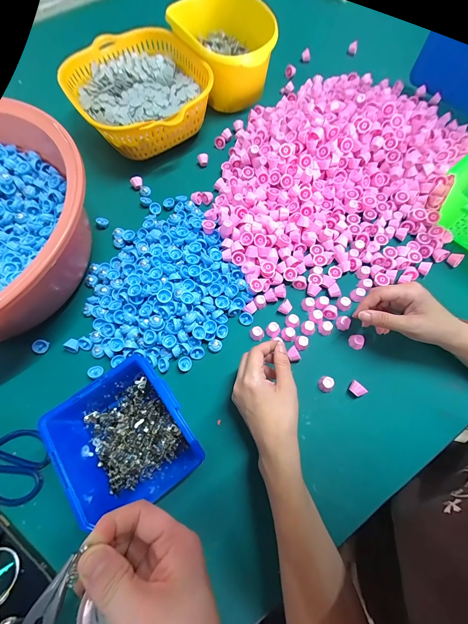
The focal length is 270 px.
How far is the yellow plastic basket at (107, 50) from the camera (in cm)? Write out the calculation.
Edge pixels: (94, 38), (192, 137)
True size: about 25.2 cm
Apparent size = sqrt((192 - 94)^2 + (137 - 38)^2) = 139 px
Depth = focal length * true size / apparent size = 270 * 25.2 / 139 = 48.9 cm
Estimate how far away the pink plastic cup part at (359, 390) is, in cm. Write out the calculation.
Edge pixels: (350, 383), (364, 395)
True size: about 2.4 cm
Apparent size = sqrt((364 - 350)^2 + (395 - 383)^2) = 18 px
Depth = focal length * true size / apparent size = 270 * 2.4 / 18 = 36.0 cm
